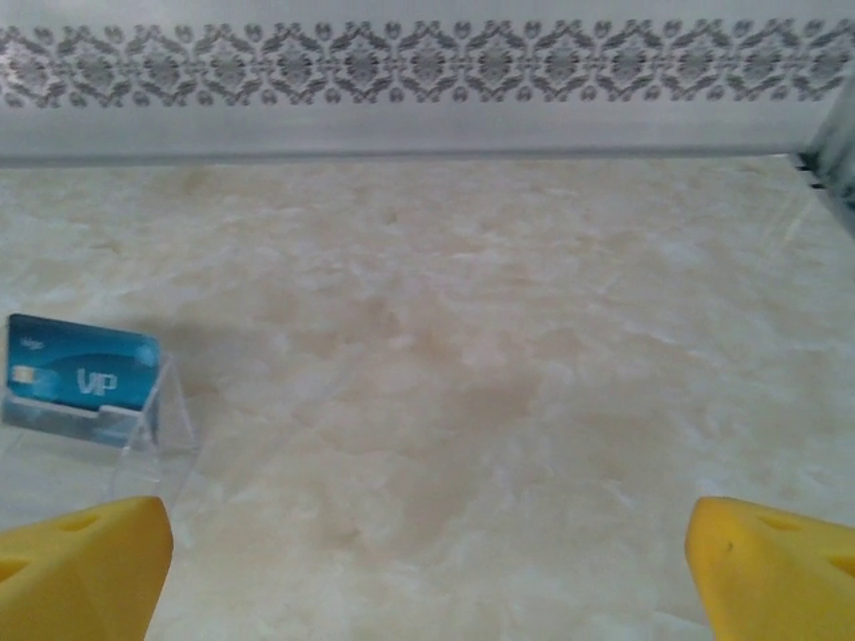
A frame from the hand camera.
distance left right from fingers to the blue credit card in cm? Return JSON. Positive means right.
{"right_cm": -17.5}

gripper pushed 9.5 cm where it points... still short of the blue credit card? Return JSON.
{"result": true}

